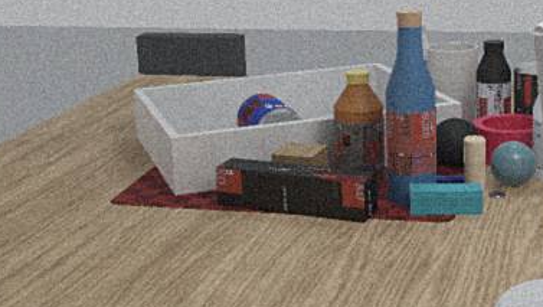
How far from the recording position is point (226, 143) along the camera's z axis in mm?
1344

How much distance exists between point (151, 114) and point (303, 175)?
30.5 centimetres

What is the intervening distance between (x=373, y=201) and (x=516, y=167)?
18.9 centimetres

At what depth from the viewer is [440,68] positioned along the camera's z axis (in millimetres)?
1581

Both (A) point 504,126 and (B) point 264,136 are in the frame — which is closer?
(B) point 264,136

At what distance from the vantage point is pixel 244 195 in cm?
127.6

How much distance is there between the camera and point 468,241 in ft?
3.760

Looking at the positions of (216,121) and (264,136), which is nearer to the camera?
(264,136)

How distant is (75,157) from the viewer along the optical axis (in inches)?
60.15

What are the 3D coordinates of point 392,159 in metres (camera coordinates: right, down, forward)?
(0.144, 0.007, 1.254)

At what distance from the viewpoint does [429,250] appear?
1128 mm

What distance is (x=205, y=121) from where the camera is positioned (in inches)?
64.28

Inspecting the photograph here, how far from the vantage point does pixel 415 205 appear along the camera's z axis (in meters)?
1.226

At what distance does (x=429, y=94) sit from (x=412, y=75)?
0.031 meters

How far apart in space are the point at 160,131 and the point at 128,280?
0.344 metres

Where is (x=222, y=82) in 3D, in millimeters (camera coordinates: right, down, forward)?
(-76, -109, 1624)
